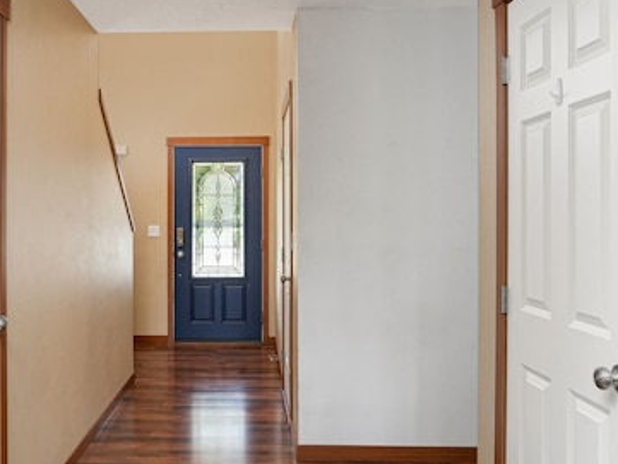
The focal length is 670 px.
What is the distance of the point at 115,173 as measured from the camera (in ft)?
14.7

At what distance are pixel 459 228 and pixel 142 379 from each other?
2966 millimetres

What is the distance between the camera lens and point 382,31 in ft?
12.0

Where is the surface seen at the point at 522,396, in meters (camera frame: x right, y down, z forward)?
(0.66, 0.51, 2.21)

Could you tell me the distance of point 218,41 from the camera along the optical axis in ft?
22.5

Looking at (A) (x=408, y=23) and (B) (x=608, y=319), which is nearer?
(B) (x=608, y=319)

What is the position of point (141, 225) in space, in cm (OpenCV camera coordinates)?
(-174, -7, 681)

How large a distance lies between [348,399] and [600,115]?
2.33 metres

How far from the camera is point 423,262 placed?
146 inches

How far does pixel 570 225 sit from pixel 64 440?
2.53m

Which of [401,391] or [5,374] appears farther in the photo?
[401,391]

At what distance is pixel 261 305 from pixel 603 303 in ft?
18.0

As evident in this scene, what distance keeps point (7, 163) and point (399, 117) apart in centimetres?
208

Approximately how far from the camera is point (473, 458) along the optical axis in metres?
3.74

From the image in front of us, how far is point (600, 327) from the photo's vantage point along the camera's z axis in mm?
1747

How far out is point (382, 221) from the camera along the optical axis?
3.68m

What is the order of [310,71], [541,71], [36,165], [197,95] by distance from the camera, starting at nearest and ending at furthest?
[541,71] < [36,165] < [310,71] < [197,95]

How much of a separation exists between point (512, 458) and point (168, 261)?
503 centimetres

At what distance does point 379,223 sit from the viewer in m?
3.68

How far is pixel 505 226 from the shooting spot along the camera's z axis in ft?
7.53

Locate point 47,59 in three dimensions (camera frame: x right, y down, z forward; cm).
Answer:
(-117, -77, 288)

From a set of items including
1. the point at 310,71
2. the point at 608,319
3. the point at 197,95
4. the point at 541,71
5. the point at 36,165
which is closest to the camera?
the point at 608,319

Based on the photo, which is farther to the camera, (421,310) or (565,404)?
(421,310)
